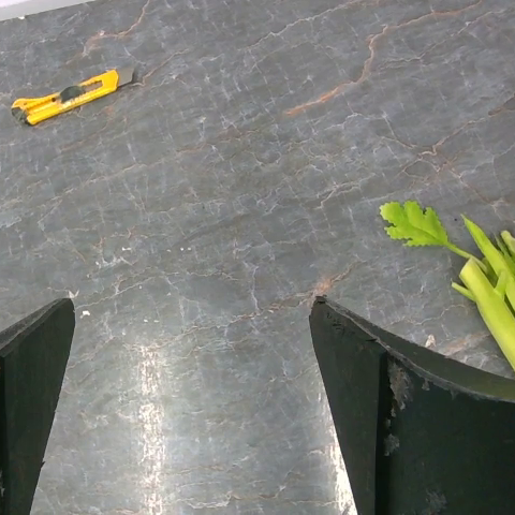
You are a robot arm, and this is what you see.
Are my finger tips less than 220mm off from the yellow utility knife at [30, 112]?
No
